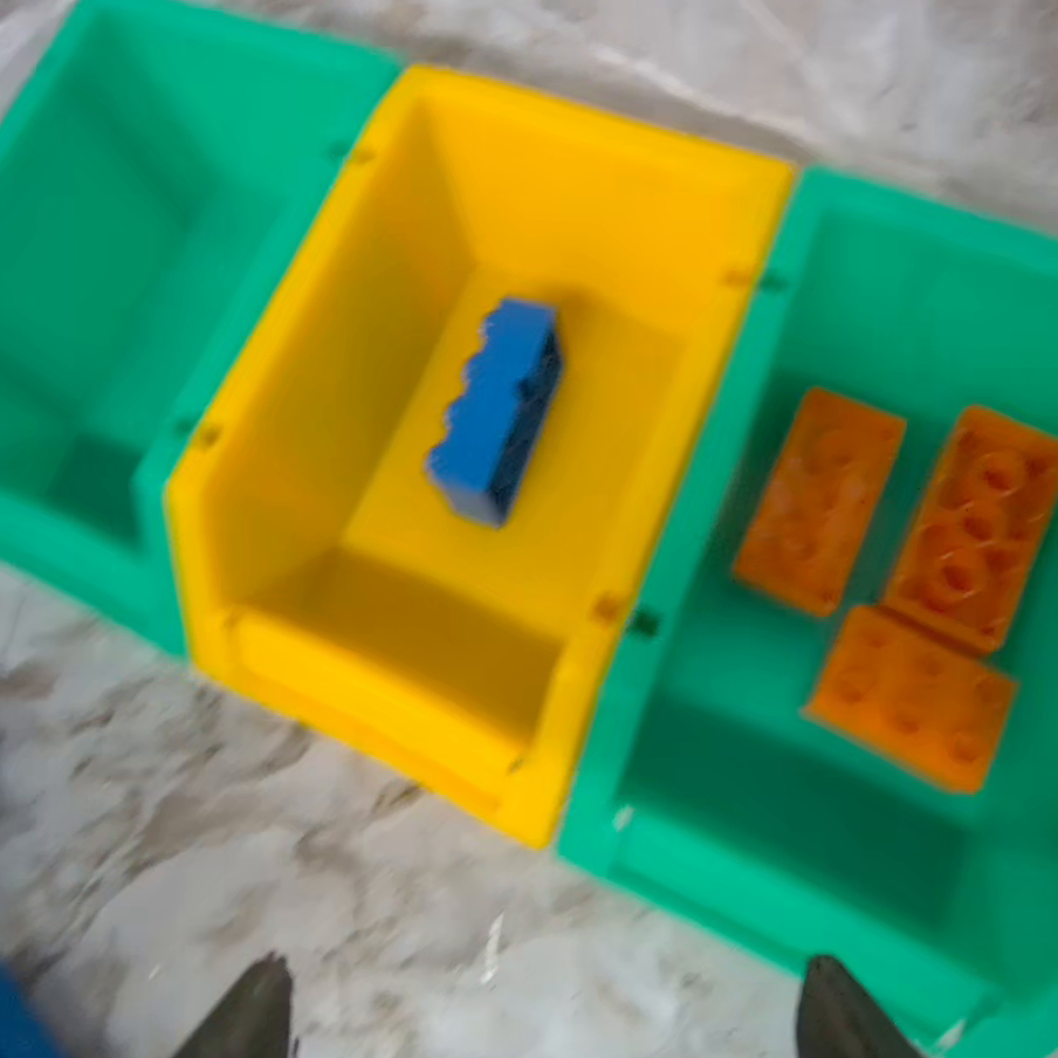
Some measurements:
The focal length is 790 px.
### Which would use up less space in a suitcase: the studded orange lego at x=837, y=455 or the yellow container at x=424, y=631?
the studded orange lego

### If you rescaled a life-size picture of the yellow container at x=424, y=631 to the real size of the orange brick at x=923, y=703, would it get smaller?
yes

